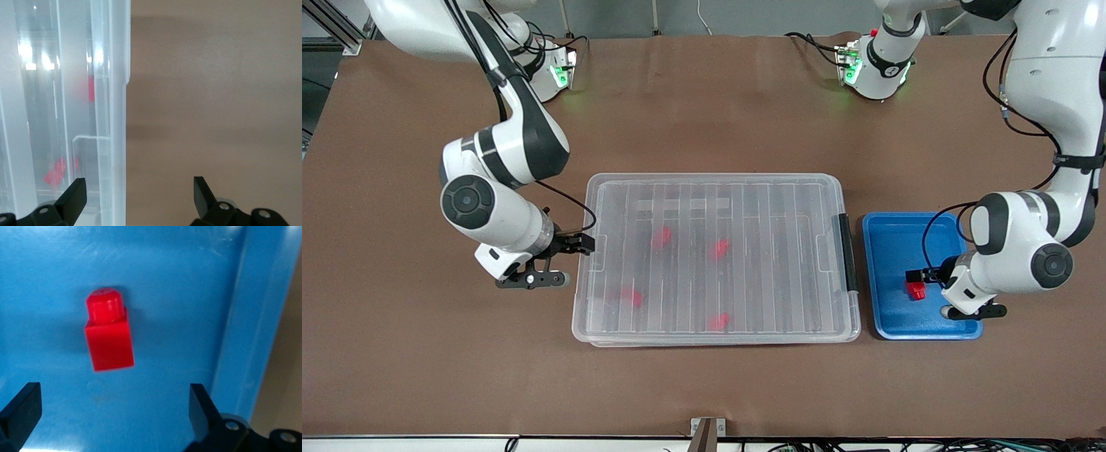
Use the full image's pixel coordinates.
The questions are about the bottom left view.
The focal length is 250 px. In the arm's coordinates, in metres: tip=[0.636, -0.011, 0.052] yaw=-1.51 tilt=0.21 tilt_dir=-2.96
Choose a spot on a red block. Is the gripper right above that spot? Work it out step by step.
Red block: pixel (109, 343)
Where the gripper would land: (116, 372)
Gap right in the image ≈ -0.005 m
Gap up in the image ≈ 0.024 m
Image right, in the arm's axes = (cos(yaw), sin(yaw)) = (cos(-1.51), sin(-1.51)) = (0.061, -0.998)
Image up, in the arm's axes = (-sin(yaw), cos(yaw)) = (0.998, 0.061)
Move = gap right × image right + gap up × image up = -0.005 × (0.061, -0.998) + 0.024 × (0.998, 0.061) = (0.024, 0.006) m
New position = tip + move = (0.636, -0.011) + (0.024, 0.006) = (0.660, -0.005) m
Length of the move = √(0.024² + 0.006²) = 0.025 m
Lined up (within 0.02 m)? 0.025 ≥ 0.02, so no
